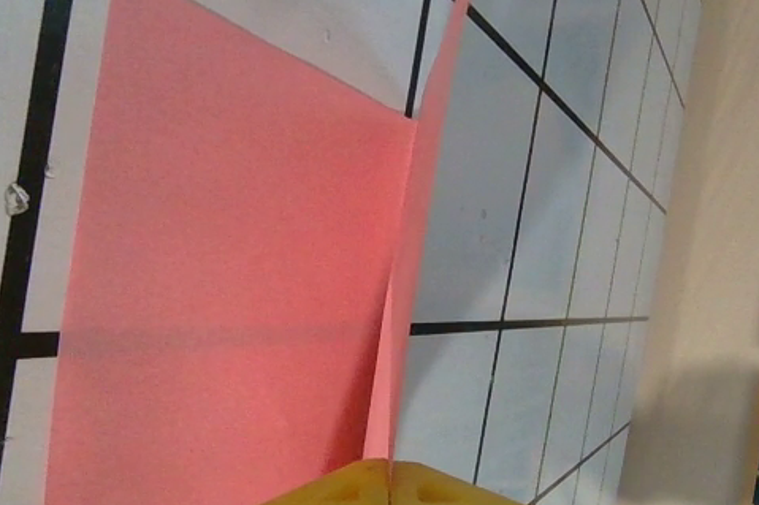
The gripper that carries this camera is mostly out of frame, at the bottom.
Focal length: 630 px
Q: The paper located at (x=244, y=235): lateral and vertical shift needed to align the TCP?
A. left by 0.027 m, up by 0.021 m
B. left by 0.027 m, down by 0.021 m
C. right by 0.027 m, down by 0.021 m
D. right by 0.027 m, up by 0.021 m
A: A.
